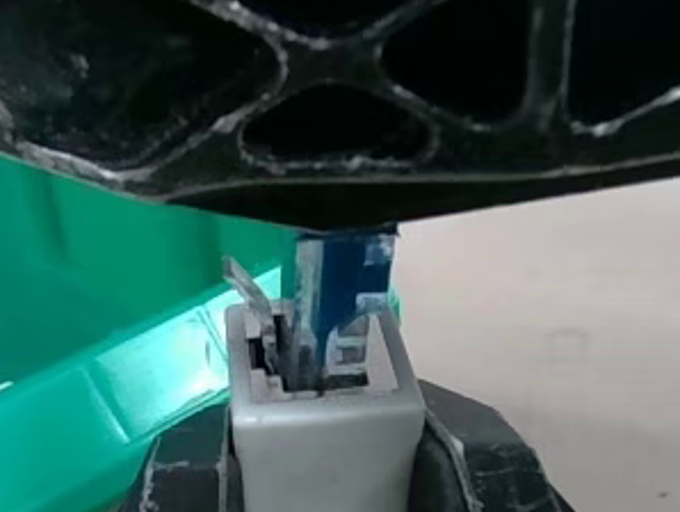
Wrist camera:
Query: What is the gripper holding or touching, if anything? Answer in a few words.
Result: A grey, open-topped rectangular piece with a blue and clear insert
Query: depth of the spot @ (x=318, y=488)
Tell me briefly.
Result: Close to 82 millimetres.
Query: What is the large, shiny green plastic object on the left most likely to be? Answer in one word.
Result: Bin
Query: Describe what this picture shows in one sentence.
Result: A close-up view from a gripper shows a scuffed black lattice-like part above a grey, open-topped rectangular piece with a blue and clear piece sticking out of it, with a shiny green plastic object and a pale surface behind.
